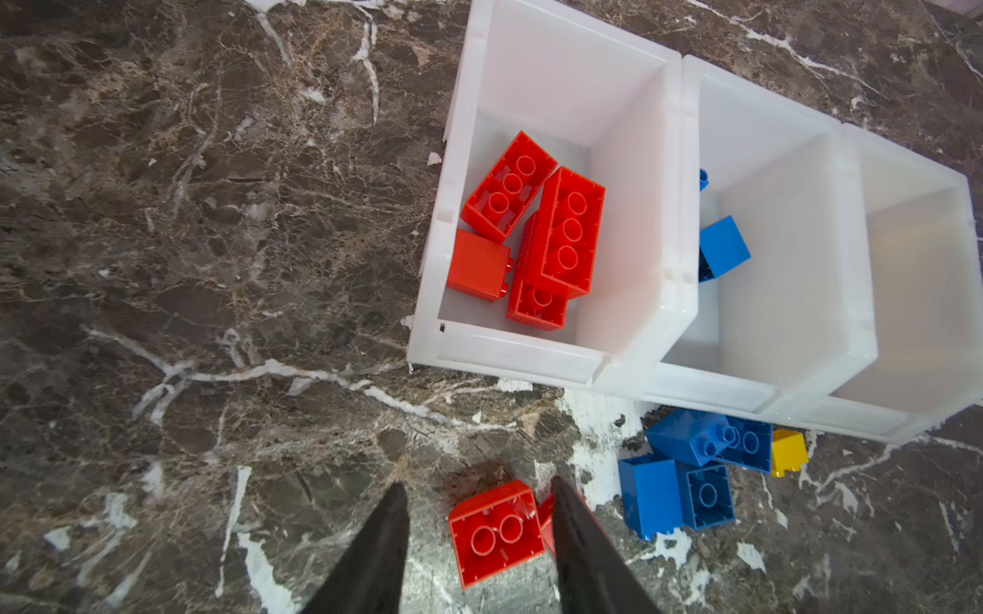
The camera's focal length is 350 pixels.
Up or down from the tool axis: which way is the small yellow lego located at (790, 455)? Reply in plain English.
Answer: In the tool frame, the vertical direction toward the small yellow lego located at (790, 455) is down.
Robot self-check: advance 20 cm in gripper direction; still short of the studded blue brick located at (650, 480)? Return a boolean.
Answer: false
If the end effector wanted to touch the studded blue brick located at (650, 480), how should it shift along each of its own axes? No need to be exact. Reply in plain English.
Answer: In the gripper frame, the offset from the fingertips to the studded blue brick located at (650, 480) is 11 cm right, 10 cm down and 9 cm forward.
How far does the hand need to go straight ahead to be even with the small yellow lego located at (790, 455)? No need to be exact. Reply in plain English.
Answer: About 11 cm along the axis.
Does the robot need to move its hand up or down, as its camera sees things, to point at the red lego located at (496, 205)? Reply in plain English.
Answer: Shift up, then it points at the red lego located at (496, 205).
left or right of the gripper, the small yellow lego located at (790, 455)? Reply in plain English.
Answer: Right for the small yellow lego located at (790, 455).
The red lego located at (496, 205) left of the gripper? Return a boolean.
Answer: false
